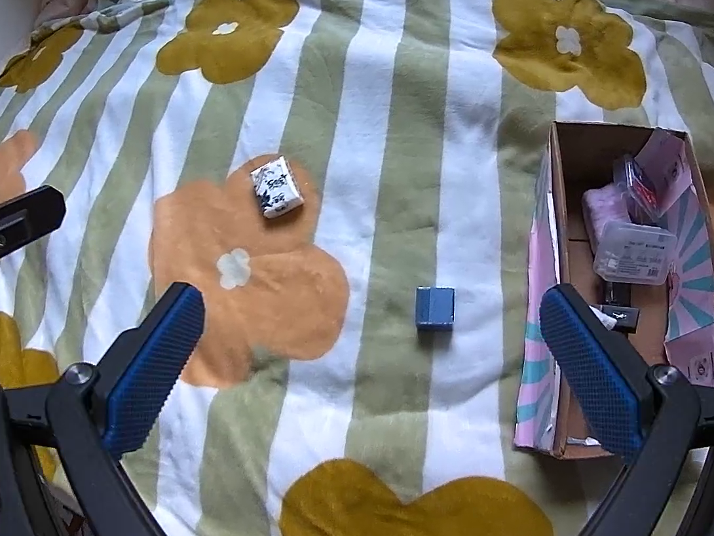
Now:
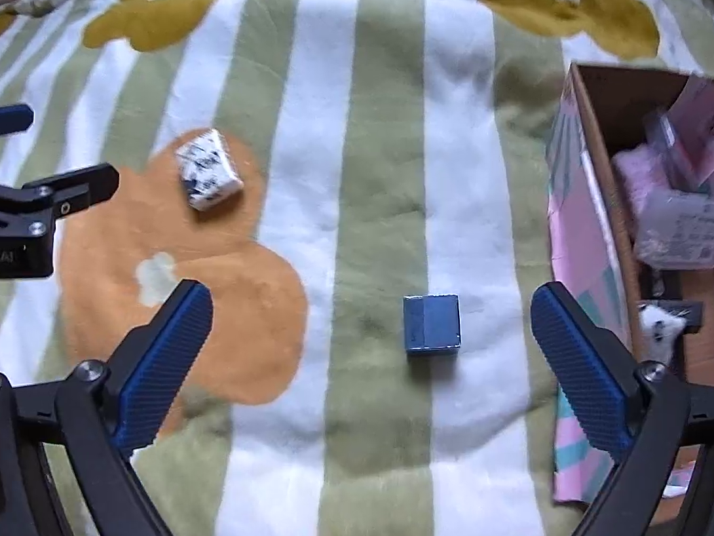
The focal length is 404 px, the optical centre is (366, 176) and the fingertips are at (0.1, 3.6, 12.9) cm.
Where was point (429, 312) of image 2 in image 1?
[433, 299]
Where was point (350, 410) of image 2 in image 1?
[374, 366]
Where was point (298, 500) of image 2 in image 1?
[332, 430]
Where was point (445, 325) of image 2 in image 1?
[444, 309]
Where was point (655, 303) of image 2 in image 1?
[601, 306]
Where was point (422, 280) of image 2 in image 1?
[431, 276]
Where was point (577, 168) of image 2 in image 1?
[546, 205]
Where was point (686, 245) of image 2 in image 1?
[634, 265]
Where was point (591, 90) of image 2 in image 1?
[564, 145]
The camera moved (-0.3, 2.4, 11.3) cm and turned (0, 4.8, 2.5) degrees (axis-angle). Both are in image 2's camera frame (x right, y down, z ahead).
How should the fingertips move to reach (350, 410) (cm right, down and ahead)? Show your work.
Same point in image 1: (374, 366)
Lens distortion: too large to triangulate
Depth by eye ≈ 23.1 cm
Right of the camera ≈ -1.1 cm
Down from the camera ≈ 15.3 cm
Offset = (right, down, depth) − fingertips = (-1.1, 15.3, 23.1) − (0.1, 3.6, 12.9) = (-1.2, 11.7, 10.2) cm
Between the fingers? no
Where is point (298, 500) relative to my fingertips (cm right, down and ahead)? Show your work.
Same point in image 1: (332, 430)
Lens distortion: too large to triangulate
Depth by eye ≈ 18.7 cm
Right of the camera ≈ -4.2 cm
Down from the camera ≈ 20.1 cm
Offset = (right, down, depth) − fingertips = (-4.2, 20.1, 18.7) − (0.1, 3.6, 12.9) = (-4.3, 16.5, 5.8) cm
Between the fingers? no
